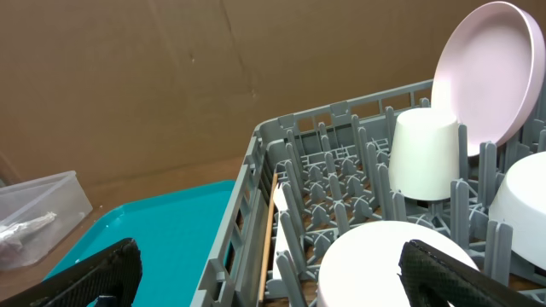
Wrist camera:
Input: Moving the white bowl at (423, 165) horizontally to reach the teal tray at (171, 221): right or left?
Output: left
Input: Answer farther or closer: relative to the camera, which way must the white bowl at (423, 165) move to reach the teal tray at (171, 221)?
Output: farther
Input: Down or up: in the picture, where is the white bowl at (423, 165) compared with the teal tray at (171, 221)?
Output: up
